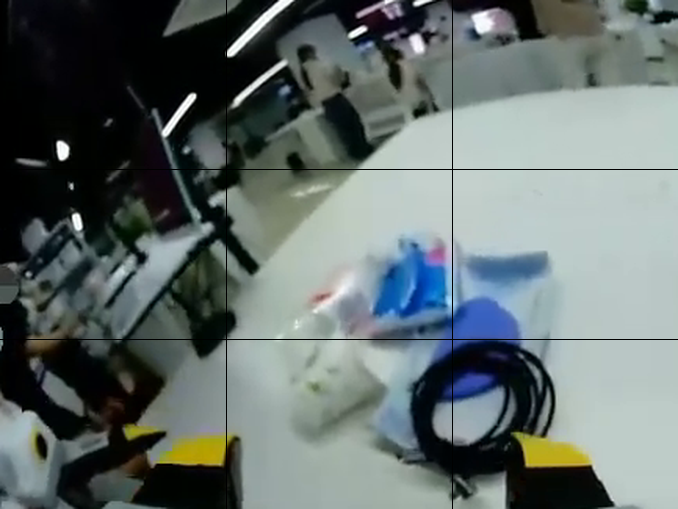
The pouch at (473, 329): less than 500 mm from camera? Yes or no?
yes
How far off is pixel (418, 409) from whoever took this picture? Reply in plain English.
That's 229 mm.
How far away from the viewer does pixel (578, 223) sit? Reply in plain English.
Roughly 319 mm from the viewpoint.
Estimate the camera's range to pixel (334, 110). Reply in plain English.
I'd estimate 3414 mm.
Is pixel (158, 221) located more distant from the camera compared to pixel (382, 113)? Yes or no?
no
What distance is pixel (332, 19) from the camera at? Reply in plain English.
Depth: 3854 mm.
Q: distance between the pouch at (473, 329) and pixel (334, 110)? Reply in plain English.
Looks like 3554 mm.
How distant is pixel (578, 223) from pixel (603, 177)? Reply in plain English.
That's roughly 122 mm.
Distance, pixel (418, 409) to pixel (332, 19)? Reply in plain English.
roughly 5031 mm
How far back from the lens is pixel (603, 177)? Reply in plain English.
About 353 mm.
